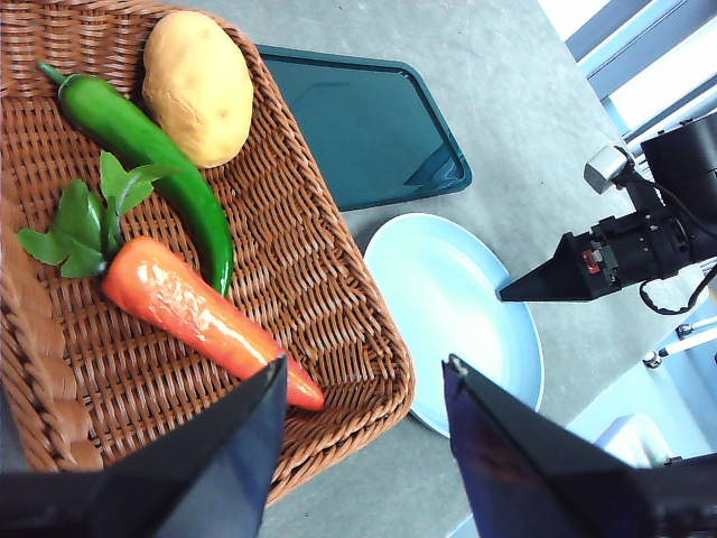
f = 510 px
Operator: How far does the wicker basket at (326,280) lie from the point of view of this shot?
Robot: I'd say 0.329 m.
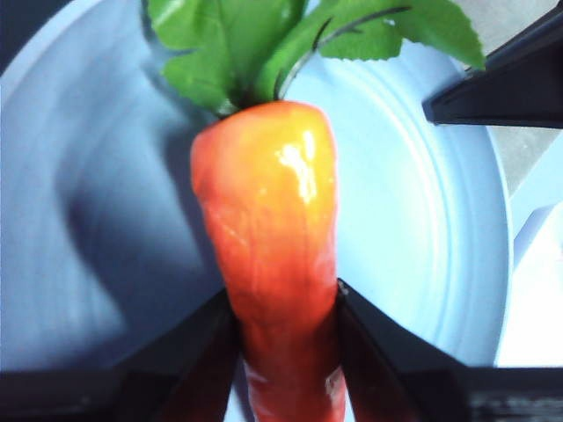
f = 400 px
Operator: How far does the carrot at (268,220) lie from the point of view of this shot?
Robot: I'd say 0.093 m.
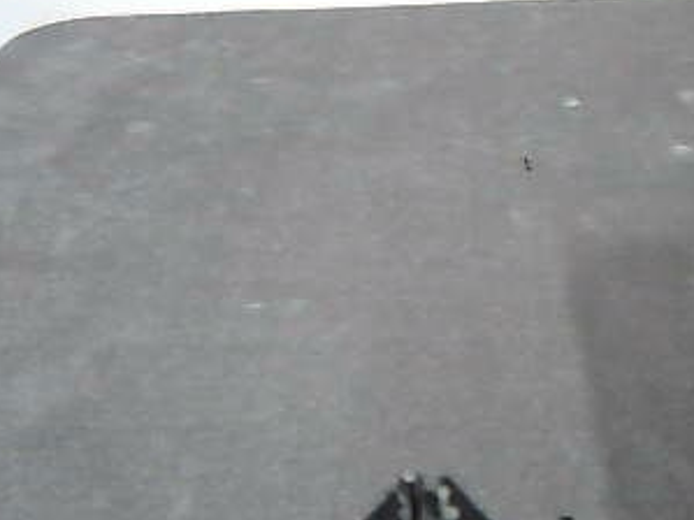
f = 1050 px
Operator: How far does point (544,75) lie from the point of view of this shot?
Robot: I'd say 0.611 m.
